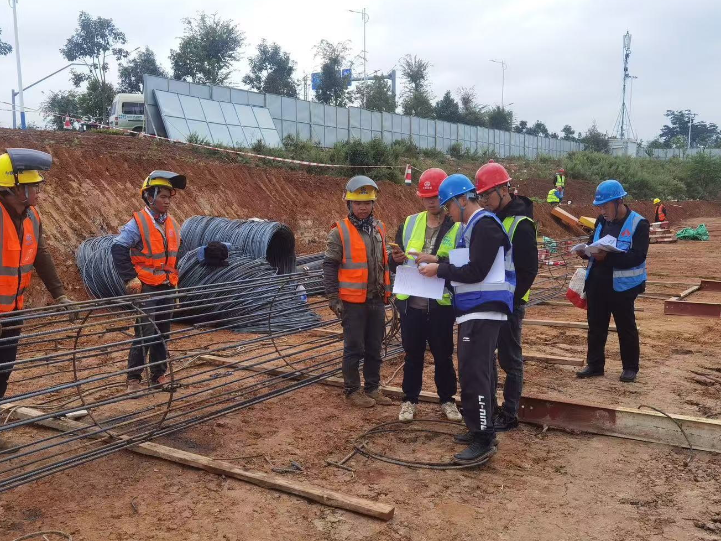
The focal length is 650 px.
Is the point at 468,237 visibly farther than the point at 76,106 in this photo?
No

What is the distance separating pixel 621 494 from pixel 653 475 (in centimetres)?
44

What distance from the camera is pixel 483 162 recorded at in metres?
36.2

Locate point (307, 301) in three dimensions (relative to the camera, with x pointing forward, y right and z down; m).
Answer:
(9.09, -0.75, 0.44)

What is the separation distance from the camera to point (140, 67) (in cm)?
3807

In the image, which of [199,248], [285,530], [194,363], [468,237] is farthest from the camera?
[199,248]

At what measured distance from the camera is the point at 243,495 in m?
3.97

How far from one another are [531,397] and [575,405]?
34 centimetres

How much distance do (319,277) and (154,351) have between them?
188 centimetres

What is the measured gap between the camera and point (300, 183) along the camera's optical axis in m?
19.0

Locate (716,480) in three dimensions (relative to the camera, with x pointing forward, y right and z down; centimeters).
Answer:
(432, 230, 136)

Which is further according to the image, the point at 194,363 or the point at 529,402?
the point at 194,363

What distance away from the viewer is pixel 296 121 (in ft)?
94.8

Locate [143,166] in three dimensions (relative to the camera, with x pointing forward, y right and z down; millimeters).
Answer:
(14331, -4812, -2310)

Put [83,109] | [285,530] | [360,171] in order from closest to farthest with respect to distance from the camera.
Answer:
[285,530], [360,171], [83,109]

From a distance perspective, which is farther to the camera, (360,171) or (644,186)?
(644,186)

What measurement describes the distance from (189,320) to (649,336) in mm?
6192

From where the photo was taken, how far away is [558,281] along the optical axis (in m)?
13.3

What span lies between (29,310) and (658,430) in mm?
4519

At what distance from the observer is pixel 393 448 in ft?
15.8

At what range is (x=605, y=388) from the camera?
6.33 m

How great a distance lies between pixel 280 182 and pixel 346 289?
13079 mm

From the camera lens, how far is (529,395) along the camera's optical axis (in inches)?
234
